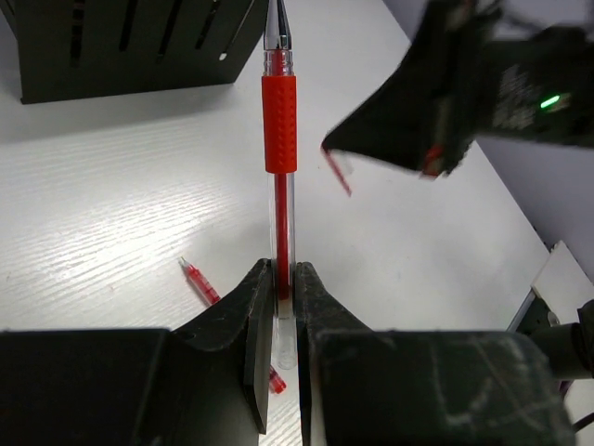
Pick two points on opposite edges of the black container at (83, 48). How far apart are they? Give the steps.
Actual span ≈ 18.1 cm
Opposite edges: (19, 51), (251, 51)
Apparent span = 251 − 19 = 232 px
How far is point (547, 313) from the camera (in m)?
0.522
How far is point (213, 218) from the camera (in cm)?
30.0
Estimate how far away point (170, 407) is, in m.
0.038
